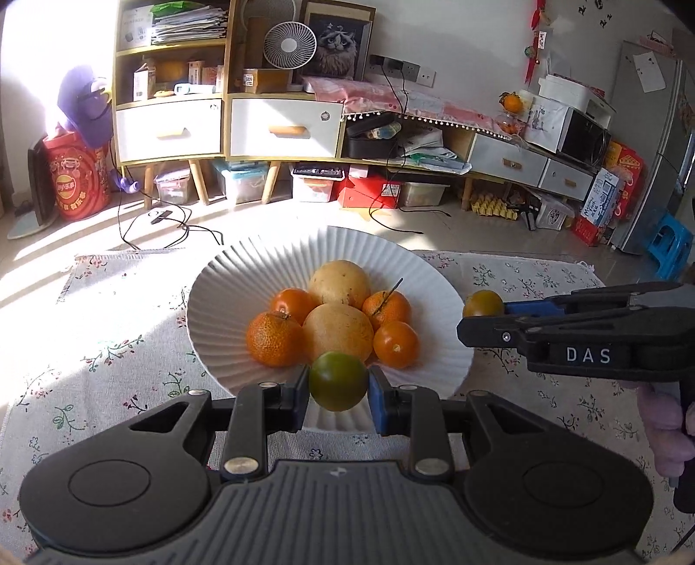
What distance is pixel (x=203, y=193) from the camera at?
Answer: Roughly 100.2 cm
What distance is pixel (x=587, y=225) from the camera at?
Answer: Roughly 136.2 cm
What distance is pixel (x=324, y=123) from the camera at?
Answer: Roughly 91.7 cm
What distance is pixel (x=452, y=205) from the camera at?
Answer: Roughly 132.0 cm
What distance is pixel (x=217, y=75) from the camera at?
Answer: Roughly 80.6 cm
